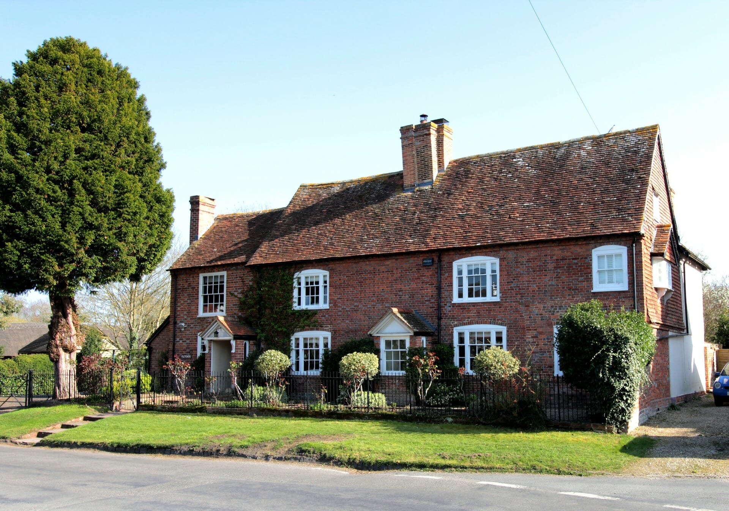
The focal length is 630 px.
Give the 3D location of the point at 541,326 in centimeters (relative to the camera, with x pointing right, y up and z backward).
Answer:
(573, -229, -2052)

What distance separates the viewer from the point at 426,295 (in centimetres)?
2275

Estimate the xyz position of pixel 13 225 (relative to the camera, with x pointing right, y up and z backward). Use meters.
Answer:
(-12.86, 1.11, -23.25)

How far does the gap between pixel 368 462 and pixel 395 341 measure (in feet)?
31.2

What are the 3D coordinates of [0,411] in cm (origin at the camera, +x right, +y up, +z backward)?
(-1445, -621, -2519)

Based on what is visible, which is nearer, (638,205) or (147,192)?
(638,205)

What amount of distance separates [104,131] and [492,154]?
1554 cm

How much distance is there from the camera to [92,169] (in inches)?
965

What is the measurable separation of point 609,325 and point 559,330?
55.9 inches

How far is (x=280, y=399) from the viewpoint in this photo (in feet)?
71.3

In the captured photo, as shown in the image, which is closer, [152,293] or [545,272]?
[545,272]

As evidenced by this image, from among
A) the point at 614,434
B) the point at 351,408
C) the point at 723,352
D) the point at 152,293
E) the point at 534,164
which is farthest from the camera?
the point at 152,293

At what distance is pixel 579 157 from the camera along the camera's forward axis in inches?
916

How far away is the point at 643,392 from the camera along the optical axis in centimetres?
1692

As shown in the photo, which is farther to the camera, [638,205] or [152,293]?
[152,293]

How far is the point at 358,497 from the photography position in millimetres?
9945

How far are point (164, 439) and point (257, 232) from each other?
14.4 m

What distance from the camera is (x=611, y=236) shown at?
19.6m

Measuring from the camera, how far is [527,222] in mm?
21547

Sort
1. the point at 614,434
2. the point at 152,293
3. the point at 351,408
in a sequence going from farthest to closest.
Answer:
the point at 152,293
the point at 351,408
the point at 614,434

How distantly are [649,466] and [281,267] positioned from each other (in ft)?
54.8

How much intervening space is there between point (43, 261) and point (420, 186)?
14860 millimetres

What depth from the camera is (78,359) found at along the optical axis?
28.0m
